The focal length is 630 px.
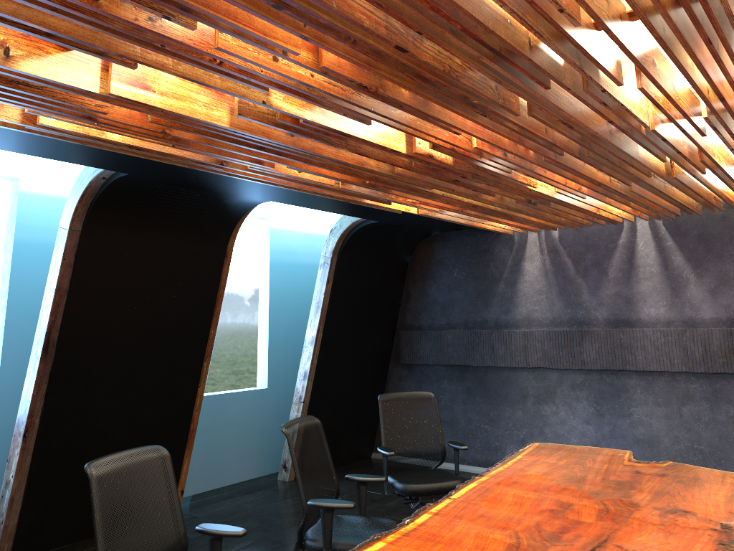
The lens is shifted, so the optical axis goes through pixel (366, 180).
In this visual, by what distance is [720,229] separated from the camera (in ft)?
21.8

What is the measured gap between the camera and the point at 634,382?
22.7 feet

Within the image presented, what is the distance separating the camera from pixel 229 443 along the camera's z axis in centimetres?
758

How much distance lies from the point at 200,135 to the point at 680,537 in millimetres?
3203

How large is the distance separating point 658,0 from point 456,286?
6.65 meters

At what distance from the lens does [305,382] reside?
7.68 m

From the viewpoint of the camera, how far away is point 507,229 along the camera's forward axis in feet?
24.6

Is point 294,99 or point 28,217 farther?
point 28,217

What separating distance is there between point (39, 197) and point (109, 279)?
1.41 meters

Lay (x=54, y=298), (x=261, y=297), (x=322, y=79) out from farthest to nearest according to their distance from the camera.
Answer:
(x=261, y=297) → (x=54, y=298) → (x=322, y=79)

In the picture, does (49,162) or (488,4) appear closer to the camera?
(488,4)

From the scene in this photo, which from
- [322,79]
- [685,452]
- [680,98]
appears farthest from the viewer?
[685,452]

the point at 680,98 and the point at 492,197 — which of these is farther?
the point at 492,197

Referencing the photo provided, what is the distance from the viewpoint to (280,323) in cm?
853

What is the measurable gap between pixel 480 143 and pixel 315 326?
4.45 metres

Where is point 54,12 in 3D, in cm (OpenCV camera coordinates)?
(-108, -58, 217)

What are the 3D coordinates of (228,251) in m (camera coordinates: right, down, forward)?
(-1.44, 0.73, 6.51)

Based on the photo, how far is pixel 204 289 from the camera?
6.30 meters

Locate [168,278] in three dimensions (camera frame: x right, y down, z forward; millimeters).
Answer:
(-1881, 926, 5966)

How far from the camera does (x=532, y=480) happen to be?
4166mm

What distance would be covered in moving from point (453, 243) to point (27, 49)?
6.63 meters

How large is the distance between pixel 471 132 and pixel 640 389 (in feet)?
15.7

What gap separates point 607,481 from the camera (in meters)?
4.09
